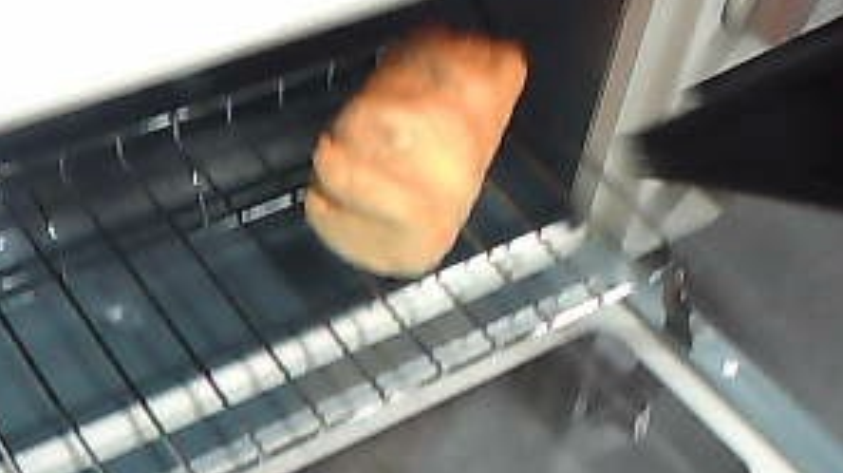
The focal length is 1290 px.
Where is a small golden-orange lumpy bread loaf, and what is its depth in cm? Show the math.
Pixel: (402, 158)
Endpoints: (359, 263), (454, 31)
Apparent size = √((454 − 359)² + (263 − 31)²) = 251 px
True size ≈ 8.8 cm
Depth = focal length × true size ÷ apparent size = 1290 × 8.8 ÷ 251 = 45.2 cm
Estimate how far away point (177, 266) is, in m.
0.54
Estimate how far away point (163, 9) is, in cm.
32.8
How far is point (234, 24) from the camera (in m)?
0.33
